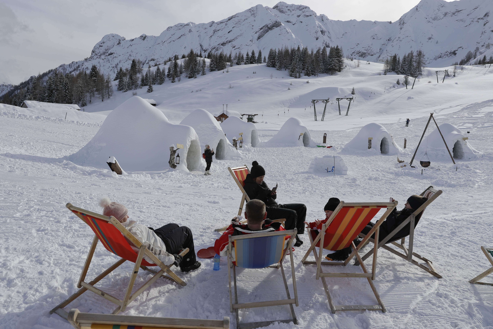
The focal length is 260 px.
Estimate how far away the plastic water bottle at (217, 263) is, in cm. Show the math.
Edge pixels: (217, 253), (216, 270)
Real size ≈ 19.3 cm
Size in the image = sqrt((217 - 216)^2 + (270 - 253)^2) = 17 px
Distance from the camera = focal length * real size / size in the image = 260 * 19.3 / 17 = 295.2 cm
